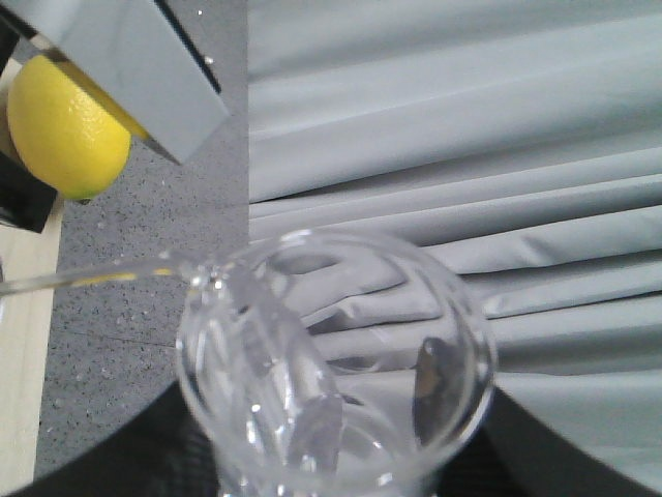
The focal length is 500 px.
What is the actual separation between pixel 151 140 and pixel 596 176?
55.3 centimetres

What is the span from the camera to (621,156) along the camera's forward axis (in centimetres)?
56.6

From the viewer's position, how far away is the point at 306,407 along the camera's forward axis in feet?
0.280

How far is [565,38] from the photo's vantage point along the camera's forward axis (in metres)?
0.665

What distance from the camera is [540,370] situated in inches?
21.46

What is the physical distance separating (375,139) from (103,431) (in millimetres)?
447

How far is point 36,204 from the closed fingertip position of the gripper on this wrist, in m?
0.136

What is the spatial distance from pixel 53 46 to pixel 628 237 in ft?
1.891

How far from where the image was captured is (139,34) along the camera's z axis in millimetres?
100

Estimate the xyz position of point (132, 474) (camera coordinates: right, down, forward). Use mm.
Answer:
(-26, 30, 66)

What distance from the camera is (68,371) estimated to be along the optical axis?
0.344 metres

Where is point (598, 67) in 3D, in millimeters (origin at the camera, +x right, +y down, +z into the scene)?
(311, -200, 603)

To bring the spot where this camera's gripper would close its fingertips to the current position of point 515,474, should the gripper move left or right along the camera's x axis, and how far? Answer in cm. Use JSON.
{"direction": "right", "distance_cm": 2.3}

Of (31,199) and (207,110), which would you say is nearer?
(207,110)

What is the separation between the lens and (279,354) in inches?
3.23

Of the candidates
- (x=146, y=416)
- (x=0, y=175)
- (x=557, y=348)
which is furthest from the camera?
(x=557, y=348)

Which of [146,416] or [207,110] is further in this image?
[207,110]

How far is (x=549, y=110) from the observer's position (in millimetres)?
602

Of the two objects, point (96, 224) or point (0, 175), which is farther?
point (96, 224)

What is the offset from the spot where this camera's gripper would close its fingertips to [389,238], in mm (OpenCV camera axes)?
(64, -30, 484)

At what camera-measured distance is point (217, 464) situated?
0.093m

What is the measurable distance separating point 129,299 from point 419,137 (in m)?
0.394

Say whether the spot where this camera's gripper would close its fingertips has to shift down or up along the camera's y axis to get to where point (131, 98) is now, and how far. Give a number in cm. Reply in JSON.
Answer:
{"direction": "up", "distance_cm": 6.1}

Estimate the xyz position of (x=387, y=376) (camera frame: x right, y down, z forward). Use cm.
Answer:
(1.0, 2.8, 10.1)

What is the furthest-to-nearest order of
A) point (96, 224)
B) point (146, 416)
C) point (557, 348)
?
point (557, 348), point (96, 224), point (146, 416)

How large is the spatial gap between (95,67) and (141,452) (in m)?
0.073

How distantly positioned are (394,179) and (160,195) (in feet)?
1.008
